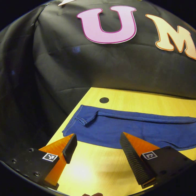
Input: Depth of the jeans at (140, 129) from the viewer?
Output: 0.319 meters
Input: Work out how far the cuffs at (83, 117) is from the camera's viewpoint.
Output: 0.410 meters
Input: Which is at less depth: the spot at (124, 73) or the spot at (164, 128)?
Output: the spot at (164, 128)
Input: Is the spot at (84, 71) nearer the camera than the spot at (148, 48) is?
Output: no
